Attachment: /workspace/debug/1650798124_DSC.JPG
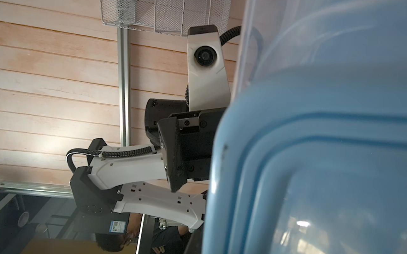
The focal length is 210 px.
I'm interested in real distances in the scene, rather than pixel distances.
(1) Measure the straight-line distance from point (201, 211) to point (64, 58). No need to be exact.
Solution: ~618 millimeters
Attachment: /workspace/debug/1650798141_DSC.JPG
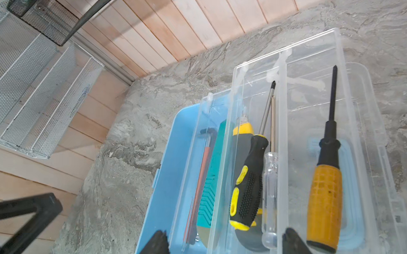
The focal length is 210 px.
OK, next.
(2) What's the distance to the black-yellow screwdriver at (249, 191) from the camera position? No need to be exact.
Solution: ~184 millimeters
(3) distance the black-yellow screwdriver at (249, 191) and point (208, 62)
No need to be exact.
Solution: ~461 millimeters
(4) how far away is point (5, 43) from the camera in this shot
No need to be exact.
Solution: ~669 millimeters
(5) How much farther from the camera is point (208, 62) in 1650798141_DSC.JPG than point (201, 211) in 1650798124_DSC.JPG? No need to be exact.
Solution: 88 millimeters
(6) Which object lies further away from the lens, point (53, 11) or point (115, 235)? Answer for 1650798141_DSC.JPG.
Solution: point (53, 11)
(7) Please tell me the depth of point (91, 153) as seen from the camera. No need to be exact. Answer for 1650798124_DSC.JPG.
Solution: ~422 millimeters
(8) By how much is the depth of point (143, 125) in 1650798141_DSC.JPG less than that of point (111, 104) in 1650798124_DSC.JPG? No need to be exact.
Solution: 103 millimeters
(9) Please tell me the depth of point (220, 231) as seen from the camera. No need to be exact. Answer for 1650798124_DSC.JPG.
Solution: ~64 millimeters
